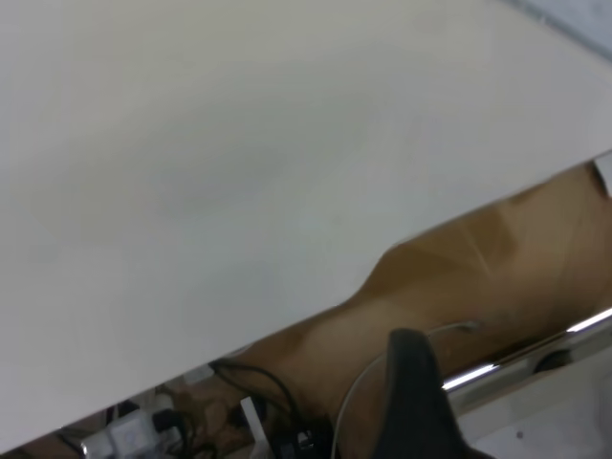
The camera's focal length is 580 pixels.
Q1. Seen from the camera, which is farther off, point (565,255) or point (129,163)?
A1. point (565,255)

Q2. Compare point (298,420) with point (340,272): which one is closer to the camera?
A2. point (340,272)

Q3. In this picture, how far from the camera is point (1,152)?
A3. 451 mm

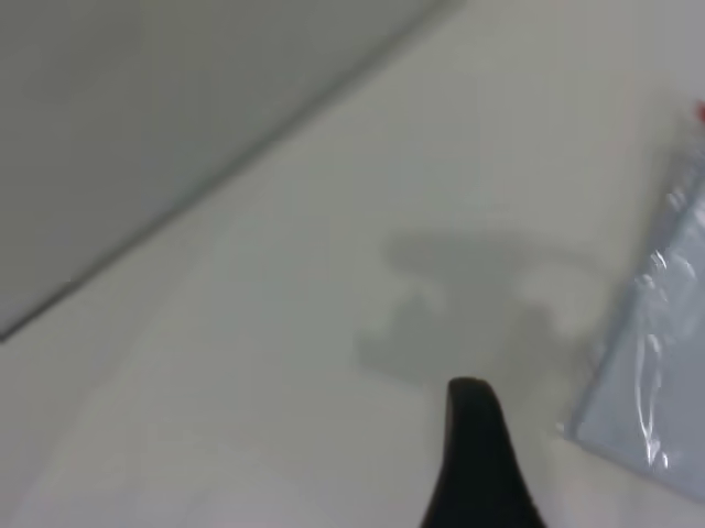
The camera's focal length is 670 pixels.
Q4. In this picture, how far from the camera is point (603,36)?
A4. 500 mm

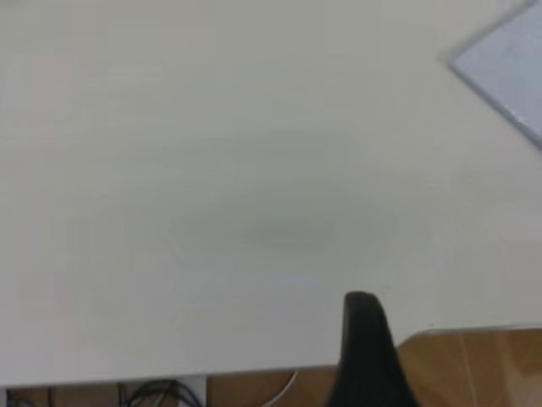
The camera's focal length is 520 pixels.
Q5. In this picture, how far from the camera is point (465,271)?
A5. 477 mm

